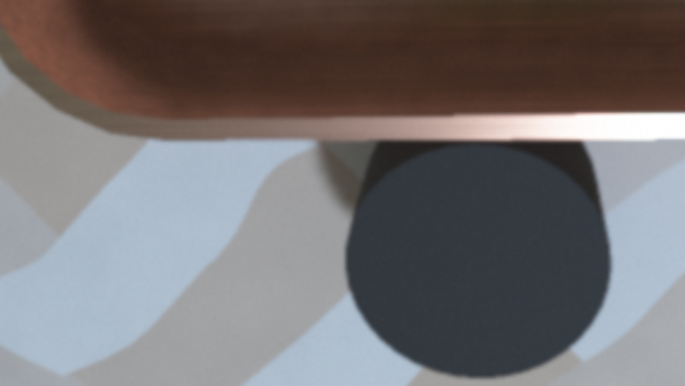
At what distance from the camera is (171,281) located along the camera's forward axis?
0.255 metres

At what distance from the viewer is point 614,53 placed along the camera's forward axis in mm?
208

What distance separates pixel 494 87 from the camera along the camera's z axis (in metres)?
0.195

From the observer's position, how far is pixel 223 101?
19.7 centimetres

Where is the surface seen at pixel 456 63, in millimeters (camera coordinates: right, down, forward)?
(23, -26, 209)

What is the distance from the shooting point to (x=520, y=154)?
0.195 meters

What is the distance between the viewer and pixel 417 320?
0.700ft

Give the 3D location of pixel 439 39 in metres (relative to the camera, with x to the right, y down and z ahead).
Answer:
(0.020, -0.032, 0.217)

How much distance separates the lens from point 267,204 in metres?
0.243

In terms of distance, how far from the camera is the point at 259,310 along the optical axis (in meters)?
0.255

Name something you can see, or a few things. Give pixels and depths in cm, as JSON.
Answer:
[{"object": "cap", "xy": [480, 252], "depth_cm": 20.5}]
